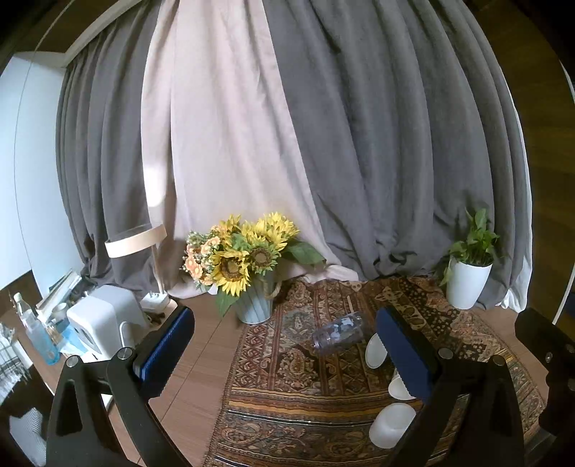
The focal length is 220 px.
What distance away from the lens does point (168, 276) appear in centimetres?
70.3

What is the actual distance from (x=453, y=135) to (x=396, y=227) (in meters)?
0.316

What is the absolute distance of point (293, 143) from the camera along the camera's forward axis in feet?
1.893

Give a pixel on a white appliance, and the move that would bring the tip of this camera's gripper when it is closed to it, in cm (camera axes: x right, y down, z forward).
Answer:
[104, 319], offset (-35.1, 11.3, 17.4)

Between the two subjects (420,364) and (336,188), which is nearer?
(420,364)

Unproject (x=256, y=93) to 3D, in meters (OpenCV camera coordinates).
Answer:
(-0.070, -0.369, 0.448)

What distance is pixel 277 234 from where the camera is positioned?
0.507 metres

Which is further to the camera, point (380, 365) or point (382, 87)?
point (382, 87)

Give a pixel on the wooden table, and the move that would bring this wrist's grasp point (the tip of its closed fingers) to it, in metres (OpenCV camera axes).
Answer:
(201, 366), offset (-0.186, 0.241, 0.286)

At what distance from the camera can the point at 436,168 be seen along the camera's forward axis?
492 millimetres

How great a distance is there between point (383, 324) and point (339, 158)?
1.548 ft

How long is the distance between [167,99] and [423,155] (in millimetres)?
717

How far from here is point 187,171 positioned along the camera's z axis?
0.545 meters

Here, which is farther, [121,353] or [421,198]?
[421,198]

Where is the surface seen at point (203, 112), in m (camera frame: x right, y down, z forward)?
(-0.217, -0.354, 0.488)

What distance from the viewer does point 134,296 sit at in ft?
1.305

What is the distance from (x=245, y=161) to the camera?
1.811 feet

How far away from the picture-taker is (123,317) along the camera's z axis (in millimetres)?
351

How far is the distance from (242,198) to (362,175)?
0.322 meters
